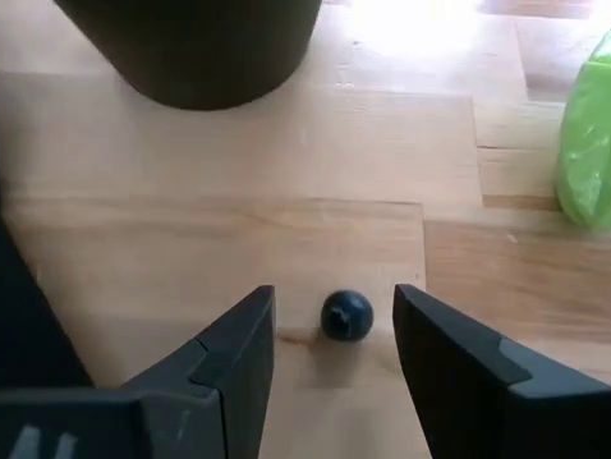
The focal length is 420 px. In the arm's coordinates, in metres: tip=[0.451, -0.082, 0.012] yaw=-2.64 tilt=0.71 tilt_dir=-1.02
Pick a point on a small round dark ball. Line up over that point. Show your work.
Small round dark ball: at (348, 315)
Spot straight below the gripper: (338, 308)
Gap right in the picture ≈ 0.003 m
Gap up in the picture ≈ -0.001 m
Picture right, in the arm's axes = (cos(yaw), sin(yaw)) = (cos(-2.64), sin(-2.64)) = (-0.877, -0.481)
Picture up, in the arm's axes = (-sin(yaw), cos(yaw)) = (0.481, -0.877)
Move = gap right × picture right + gap up × picture up = 0.003 × (-0.877, -0.481) + (-0.001) × (0.481, -0.877) = (-0.003, -0.001) m
Goal = tip + move = (0.451, -0.082) + (-0.003, -0.001) = (0.448, -0.083) m
Distance to move = √((-0.003)² + (-0.001)²) = 0.003 m
Lined up already (within 0.02 m)? 0.003 < 0.02, so yes
